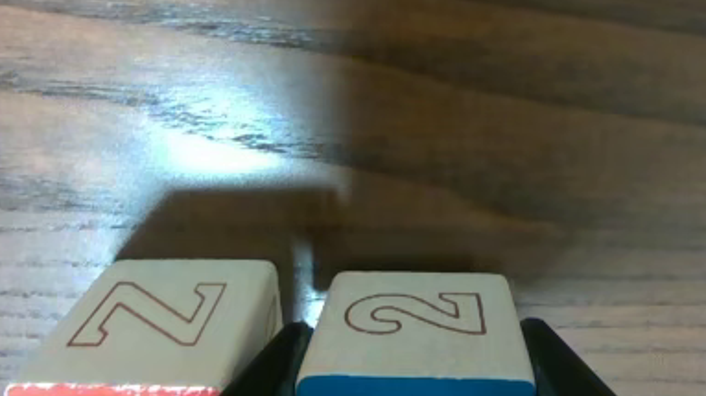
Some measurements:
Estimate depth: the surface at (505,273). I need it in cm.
10.5
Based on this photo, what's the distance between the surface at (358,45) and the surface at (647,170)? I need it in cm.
5.1
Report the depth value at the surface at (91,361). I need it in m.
0.087
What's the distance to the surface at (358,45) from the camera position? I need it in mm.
90
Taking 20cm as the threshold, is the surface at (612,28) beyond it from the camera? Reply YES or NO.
NO.
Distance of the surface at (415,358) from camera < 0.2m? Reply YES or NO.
YES.
